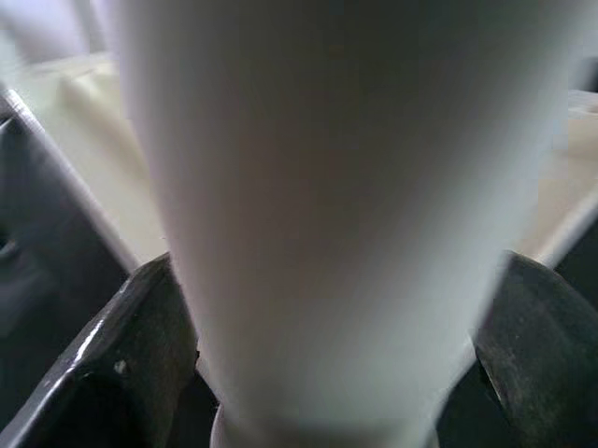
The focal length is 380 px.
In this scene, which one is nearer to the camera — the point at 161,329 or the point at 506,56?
the point at 506,56

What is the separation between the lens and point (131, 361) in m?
0.061

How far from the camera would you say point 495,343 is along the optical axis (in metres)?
0.073

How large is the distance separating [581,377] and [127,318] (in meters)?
0.071

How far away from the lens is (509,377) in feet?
0.230

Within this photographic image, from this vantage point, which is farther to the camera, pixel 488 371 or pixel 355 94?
pixel 488 371

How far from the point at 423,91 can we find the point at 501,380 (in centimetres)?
6.0

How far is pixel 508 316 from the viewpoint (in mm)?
71

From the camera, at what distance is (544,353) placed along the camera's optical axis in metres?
0.063

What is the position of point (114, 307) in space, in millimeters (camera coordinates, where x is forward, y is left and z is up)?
(65, 32, -15)

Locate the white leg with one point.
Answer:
(347, 204)

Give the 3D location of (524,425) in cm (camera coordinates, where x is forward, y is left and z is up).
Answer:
(6.6, -4.0, -3.6)

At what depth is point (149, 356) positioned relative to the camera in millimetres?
64

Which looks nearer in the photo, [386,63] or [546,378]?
[386,63]

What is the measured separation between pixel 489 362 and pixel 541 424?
1.3 cm

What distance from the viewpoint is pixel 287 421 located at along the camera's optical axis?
0.063m

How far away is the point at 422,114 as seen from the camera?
43 mm

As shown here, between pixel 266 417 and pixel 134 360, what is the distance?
2.4 centimetres
